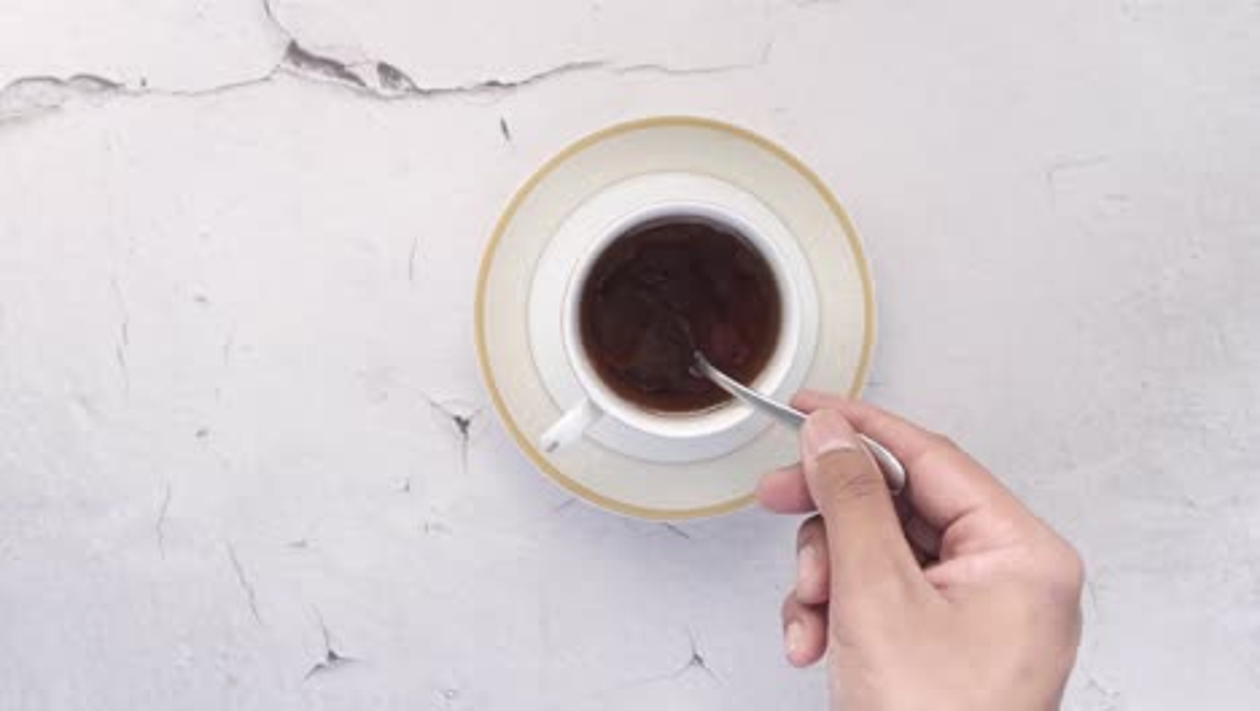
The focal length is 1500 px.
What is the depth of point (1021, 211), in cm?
60.0
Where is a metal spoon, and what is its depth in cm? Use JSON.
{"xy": [795, 418], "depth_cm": 52.0}
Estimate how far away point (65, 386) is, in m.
0.612
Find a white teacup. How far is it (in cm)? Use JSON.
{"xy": [625, 413], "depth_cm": 53.8}
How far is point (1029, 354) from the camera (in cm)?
60.6
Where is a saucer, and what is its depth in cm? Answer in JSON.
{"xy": [564, 235], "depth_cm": 56.2}
